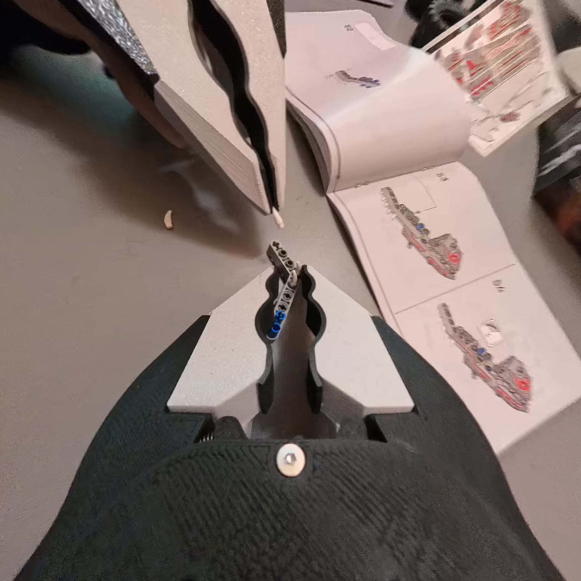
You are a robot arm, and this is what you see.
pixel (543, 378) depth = 16.6 centimeters
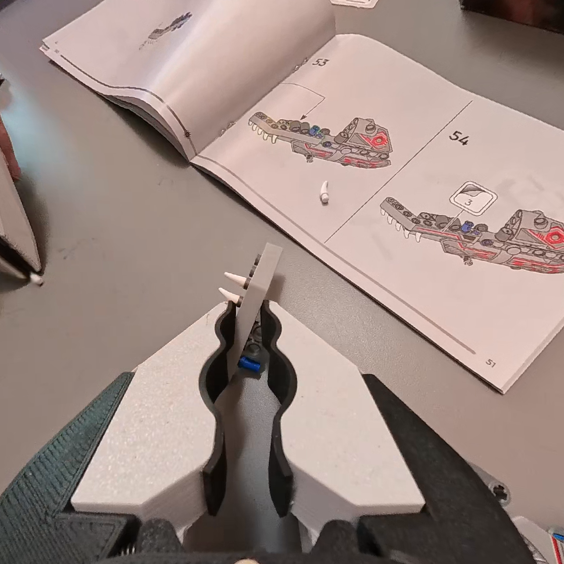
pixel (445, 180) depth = 19.4 centimeters
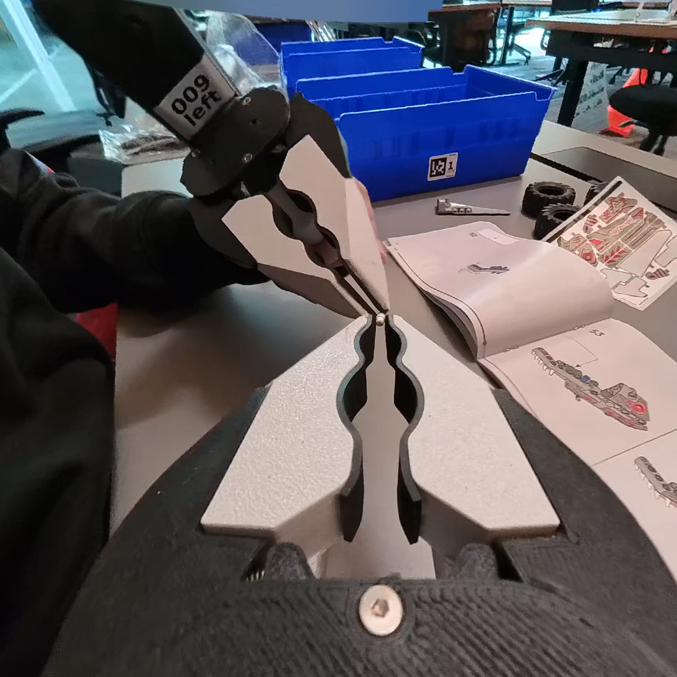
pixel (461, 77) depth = 59.1 centimeters
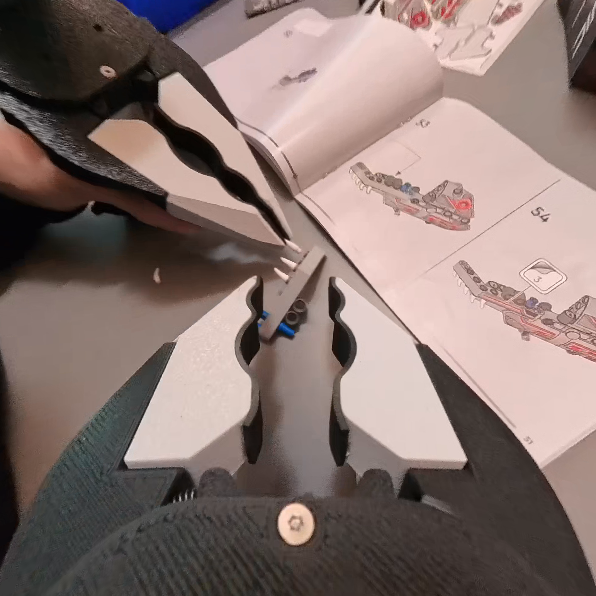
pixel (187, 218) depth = 16.1 centimeters
